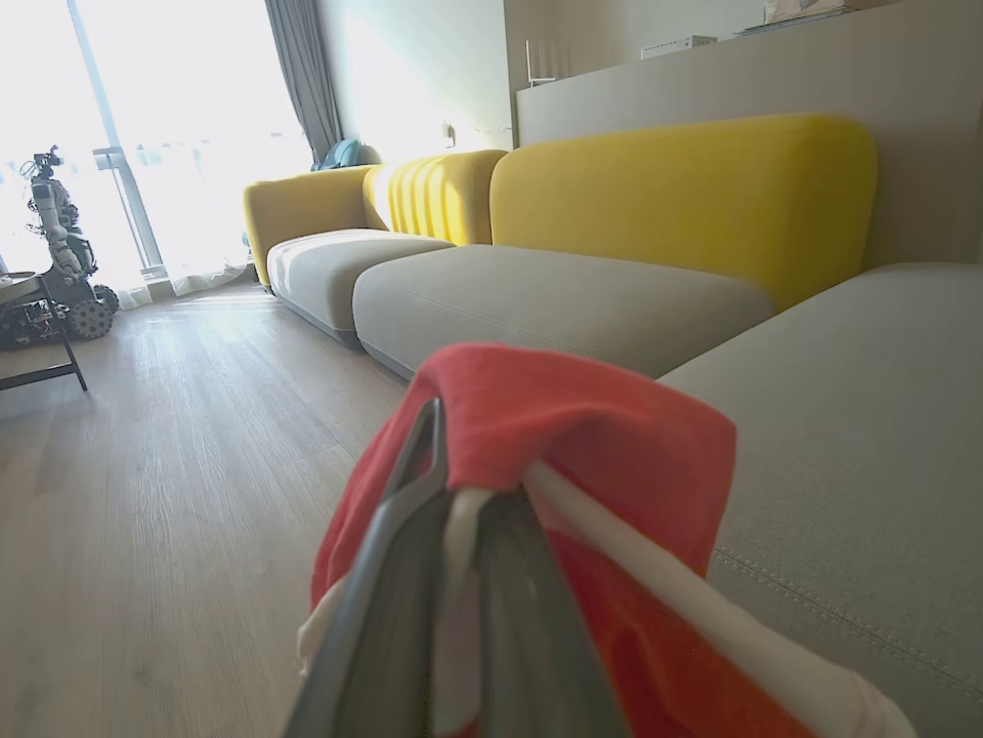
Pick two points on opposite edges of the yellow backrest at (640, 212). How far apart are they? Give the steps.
Physical size ~ 117.6 cm
Edges: (490, 212), (870, 212)
Size in pixels = 870 - 490 = 380 px
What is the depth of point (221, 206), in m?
3.614
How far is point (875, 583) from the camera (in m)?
0.365
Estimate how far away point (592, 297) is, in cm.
103.1
